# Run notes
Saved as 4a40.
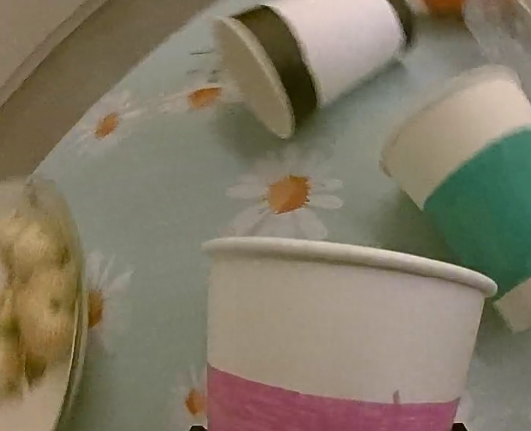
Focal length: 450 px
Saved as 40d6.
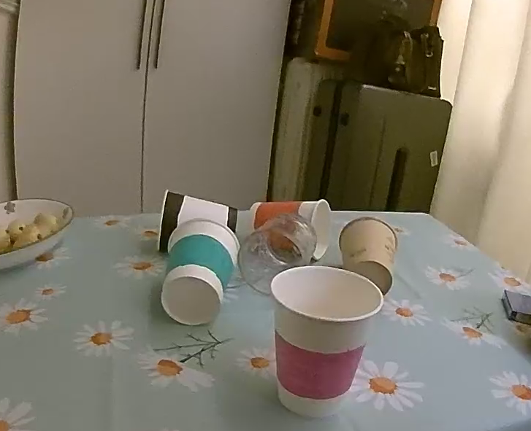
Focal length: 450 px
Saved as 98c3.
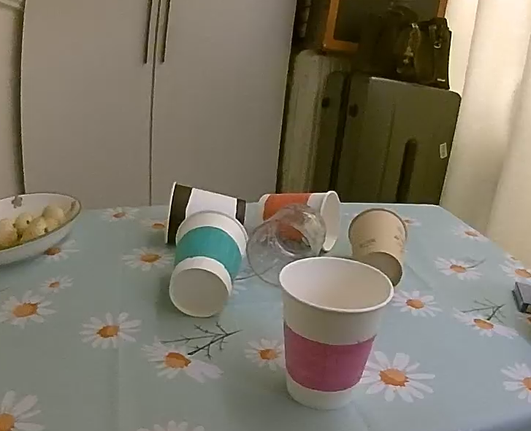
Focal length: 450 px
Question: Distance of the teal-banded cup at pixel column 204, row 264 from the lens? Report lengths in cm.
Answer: Its depth is about 38.4 centimeters.

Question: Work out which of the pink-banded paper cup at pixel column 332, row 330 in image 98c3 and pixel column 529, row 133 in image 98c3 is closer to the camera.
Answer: The pink-banded paper cup at pixel column 332, row 330 in image 98c3 sits closer.

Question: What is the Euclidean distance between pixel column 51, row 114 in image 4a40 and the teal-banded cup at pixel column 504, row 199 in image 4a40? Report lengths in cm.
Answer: Just about 121.7 centimeters.

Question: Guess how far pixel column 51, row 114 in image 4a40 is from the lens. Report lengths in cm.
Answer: It's 112.1 centimeters away.

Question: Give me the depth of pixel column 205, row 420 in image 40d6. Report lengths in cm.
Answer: 28.9 centimeters, roughly.

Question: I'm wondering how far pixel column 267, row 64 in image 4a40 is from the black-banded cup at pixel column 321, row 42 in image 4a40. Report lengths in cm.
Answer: Close to 3.0 centimeters.

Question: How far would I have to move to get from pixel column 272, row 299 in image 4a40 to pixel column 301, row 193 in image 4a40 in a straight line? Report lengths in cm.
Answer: Estimated: 15.7 centimeters.

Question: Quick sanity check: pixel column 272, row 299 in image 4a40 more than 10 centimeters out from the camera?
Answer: No

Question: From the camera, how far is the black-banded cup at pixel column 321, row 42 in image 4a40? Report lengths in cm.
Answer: I'd estimate 20.9 centimeters.

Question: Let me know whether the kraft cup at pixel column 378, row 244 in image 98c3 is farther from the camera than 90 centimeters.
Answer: No

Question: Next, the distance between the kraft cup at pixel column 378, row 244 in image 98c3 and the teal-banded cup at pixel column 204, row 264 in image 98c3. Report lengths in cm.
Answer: It's about 18.6 centimeters.

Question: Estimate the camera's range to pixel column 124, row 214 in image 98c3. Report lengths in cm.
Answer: I'd say 64.4 centimeters.

